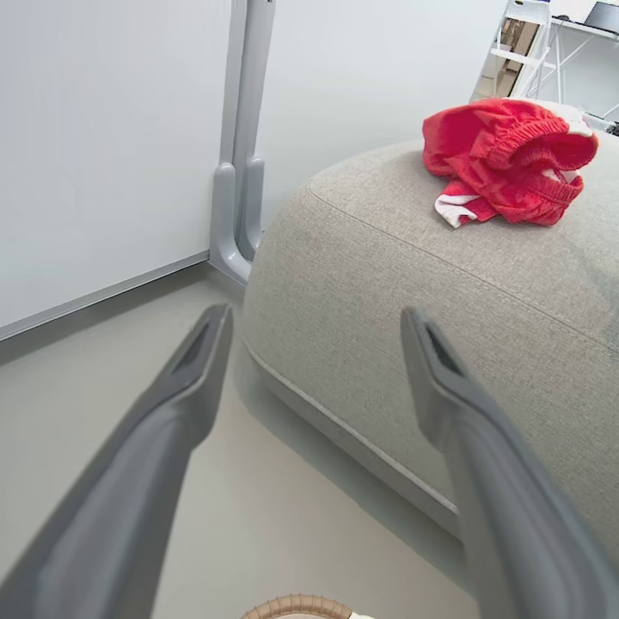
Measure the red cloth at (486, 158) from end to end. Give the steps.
Actual span ~ 14.7 cm
Edges: (423, 154), (583, 165)
Span in the image = sqrt((583 - 423)**2 + (165 - 154)**2) = 160 px
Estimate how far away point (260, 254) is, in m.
0.47
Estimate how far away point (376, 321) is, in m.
0.39
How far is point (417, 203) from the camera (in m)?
0.40
